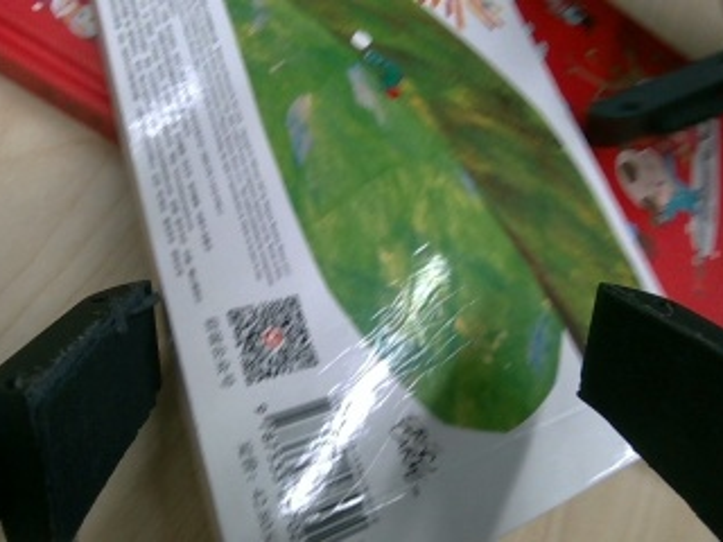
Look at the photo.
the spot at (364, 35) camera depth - 13.0 cm.
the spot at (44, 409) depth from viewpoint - 5.3 cm.
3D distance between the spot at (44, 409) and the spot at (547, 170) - 13.0 cm.
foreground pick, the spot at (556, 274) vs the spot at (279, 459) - The spot at (279, 459).
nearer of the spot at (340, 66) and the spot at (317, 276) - The spot at (317, 276).
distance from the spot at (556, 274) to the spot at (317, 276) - 6.4 cm.
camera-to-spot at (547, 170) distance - 13.9 cm.
